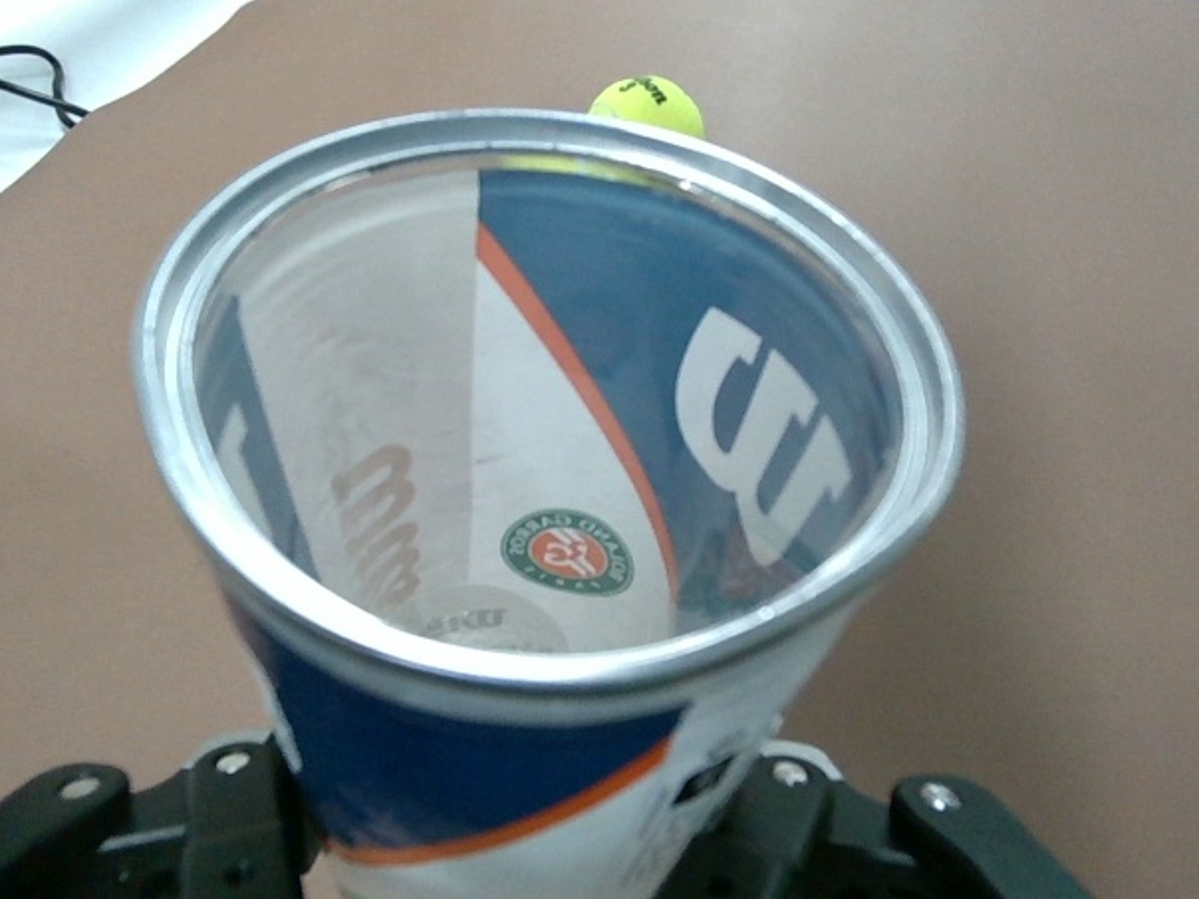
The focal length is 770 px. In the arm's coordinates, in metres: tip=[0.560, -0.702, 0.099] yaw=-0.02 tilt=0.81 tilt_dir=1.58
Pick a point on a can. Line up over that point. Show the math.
Can: at (552, 421)
Spot straight below the gripper: (548, 840)
Gap right in the picture ~ 0.008 m
Gap up in the picture ~ 0.049 m
Picture right, in the arm's axes = (cos(yaw), sin(yaw)) = (cos(-0.02), sin(-0.02)) = (1.000, -0.020)
Picture up, in the arm's axes = (-sin(yaw), cos(yaw)) = (0.020, 1.000)
Move = gap right * picture right + gap up * picture up = 0.008 * (1.000, -0.020) + 0.049 * (0.020, 1.000) = (0.009, 0.049) m
Goal = tip + move = (0.560, -0.702) + (0.009, 0.049) = (0.569, -0.653) m
Length of the move = sqrt(0.009**2 + 0.049**2) = 0.050 m
Lined up to begin with (within 0.02 m)? 0.050 >= 0.02, so no
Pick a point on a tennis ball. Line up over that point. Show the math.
Tennis ball: at (650, 100)
Spot straight below the gripper: (548, 840)
Gap right in the picture ~ 0.053 m
Gap up in the picture ~ 0.324 m
Picture right, in the arm's axes = (cos(yaw), sin(yaw)) = (cos(-0.02), sin(-0.02)) = (1.000, -0.020)
Picture up, in the arm's axes = (-sin(yaw), cos(yaw)) = (0.020, 1.000)
Move = gap right * picture right + gap up * picture up = 0.053 * (1.000, -0.020) + 0.324 * (0.020, 1.000) = (0.059, 0.323) m
Goal = tip + move = (0.560, -0.702) + (0.059, 0.323) = (0.619, -0.379) m
Length of the move = sqrt(0.059**2 + 0.323**2) = 0.328 m
Lined up to begin with (within 0.02 m)? 0.328 >= 0.02, so no
